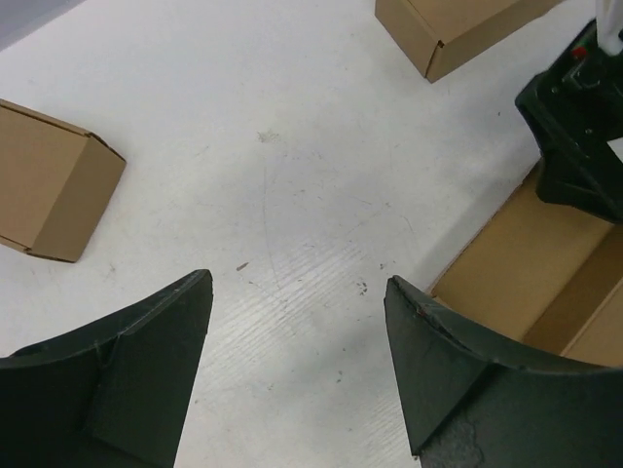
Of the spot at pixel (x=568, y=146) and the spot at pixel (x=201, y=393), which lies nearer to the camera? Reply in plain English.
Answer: The spot at pixel (x=568, y=146), by the look of it.
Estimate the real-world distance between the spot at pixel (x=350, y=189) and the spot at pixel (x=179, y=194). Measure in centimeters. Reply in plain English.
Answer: My estimate is 16.6 centimeters.
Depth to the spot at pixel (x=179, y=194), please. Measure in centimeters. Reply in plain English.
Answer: 37.3 centimeters, roughly.
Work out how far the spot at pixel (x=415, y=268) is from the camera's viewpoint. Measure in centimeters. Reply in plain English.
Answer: It's about 34.4 centimeters away.
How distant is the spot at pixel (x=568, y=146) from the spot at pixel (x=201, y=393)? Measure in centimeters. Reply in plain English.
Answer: Straight line: 32.8 centimeters.
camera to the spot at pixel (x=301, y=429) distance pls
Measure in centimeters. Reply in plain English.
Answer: The camera is 32.4 centimeters from the spot at pixel (x=301, y=429).
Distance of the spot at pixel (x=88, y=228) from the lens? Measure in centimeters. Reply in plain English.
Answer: Roughly 36.0 centimeters from the viewpoint.
